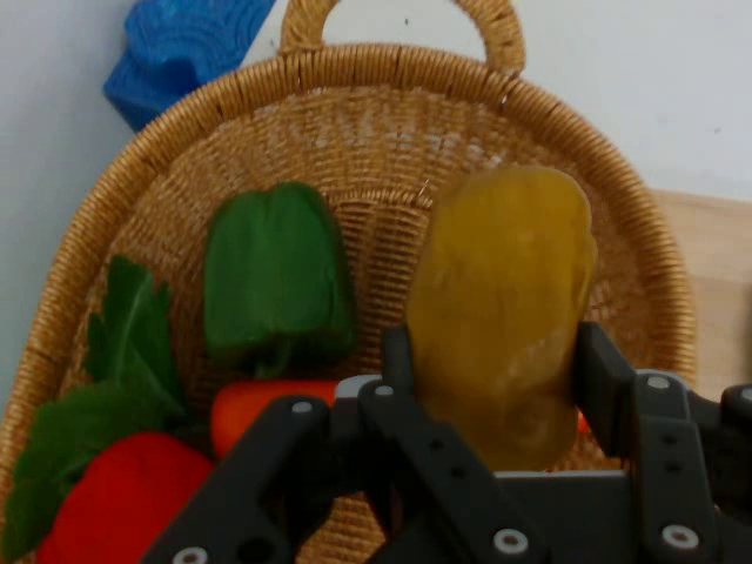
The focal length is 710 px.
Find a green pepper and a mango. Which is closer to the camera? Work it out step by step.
Green pepper: at (276, 282), depth ≈ 30.9 cm
Mango: at (505, 294), depth ≈ 17.6 cm
Compare the depths: 17.6 < 30.9
Closer: mango
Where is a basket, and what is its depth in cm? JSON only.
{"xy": [635, 235], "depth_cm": 30.1}
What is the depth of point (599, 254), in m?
0.33
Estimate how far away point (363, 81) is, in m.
0.34
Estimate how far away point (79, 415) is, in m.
0.29
